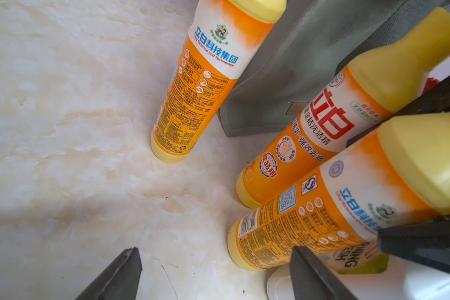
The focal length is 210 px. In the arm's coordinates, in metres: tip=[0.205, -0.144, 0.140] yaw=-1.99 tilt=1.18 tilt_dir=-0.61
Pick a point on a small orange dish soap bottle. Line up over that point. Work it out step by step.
Small orange dish soap bottle: at (334, 208)
Going straight down, the gripper lands at: (153, 290)
Error right in the image ≈ 0.077 m
Error up in the image ≈ 0.031 m
Image right, in the arm's axes = (cos(yaw), sin(yaw)) = (cos(-1.99), sin(-1.99)) = (-0.407, -0.913)
Image up, in the arm's axes = (-sin(yaw), cos(yaw)) = (0.913, -0.407)
Move = error right · image right + error up · image up = 0.077 · (-0.407, -0.913) + 0.031 · (0.913, -0.407) = (-0.003, -0.083) m
Goal = tip + move = (0.205, -0.144) + (-0.003, -0.083) = (0.202, -0.227) m
Length of the move = √((-0.003)² + (-0.083)²) = 0.083 m
Lined up to begin with (within 0.02 m)? 0.083 ≥ 0.02, so no
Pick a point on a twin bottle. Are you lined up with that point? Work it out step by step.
Twin bottle: at (327, 137)
Going straight down, the gripper lands at: (153, 290)
Error right in the image ≈ 0.098 m
Error up in the image ≈ 0.092 m
Image right, in the arm's axes = (cos(yaw), sin(yaw)) = (cos(-1.99), sin(-1.99)) = (-0.407, -0.913)
Image up, in the arm's axes = (-sin(yaw), cos(yaw)) = (0.913, -0.407)
Move = error right · image right + error up · image up = 0.098 · (-0.407, -0.913) + 0.092 · (0.913, -0.407) = (0.044, -0.127) m
Goal = tip + move = (0.205, -0.144) + (0.044, -0.127) = (0.249, -0.271) m
Length of the move = √(0.044² + (-0.127)²) = 0.134 m
Lined up (within 0.02 m)? 0.134 ≥ 0.02, so no
